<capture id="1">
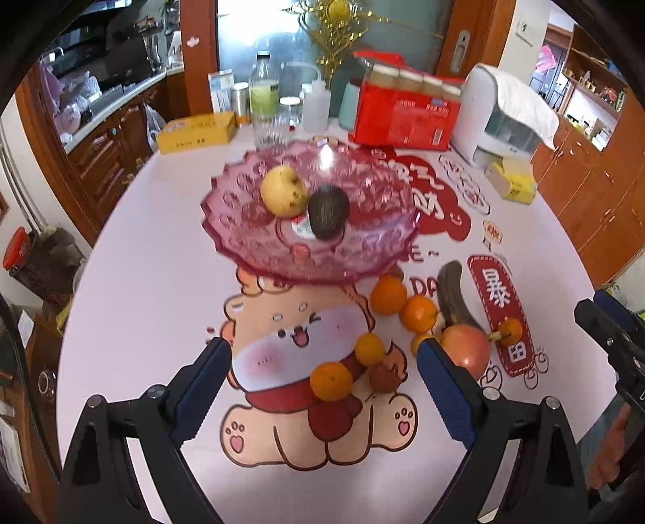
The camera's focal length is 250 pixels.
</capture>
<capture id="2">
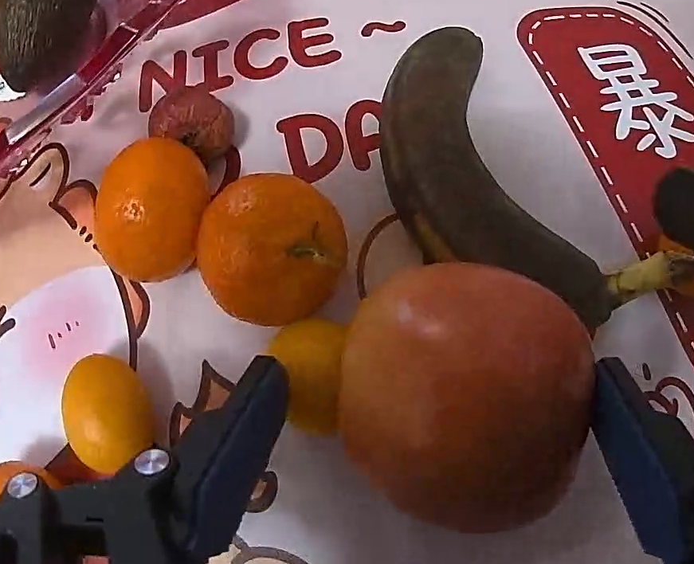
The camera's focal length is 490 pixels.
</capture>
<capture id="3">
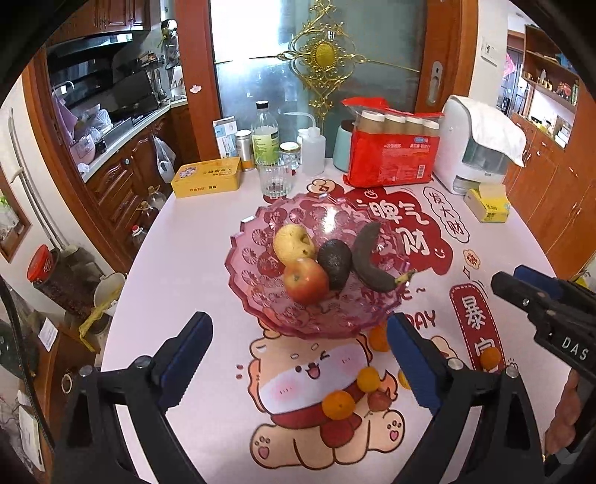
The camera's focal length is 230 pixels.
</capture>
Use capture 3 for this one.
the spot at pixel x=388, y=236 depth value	36.2 centimetres
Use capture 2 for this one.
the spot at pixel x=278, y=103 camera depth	18.9 centimetres
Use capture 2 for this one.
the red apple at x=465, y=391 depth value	9.1 centimetres
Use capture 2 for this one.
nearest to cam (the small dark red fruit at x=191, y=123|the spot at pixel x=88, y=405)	the spot at pixel x=88, y=405
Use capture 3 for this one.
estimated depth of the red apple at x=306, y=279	31.0 centimetres
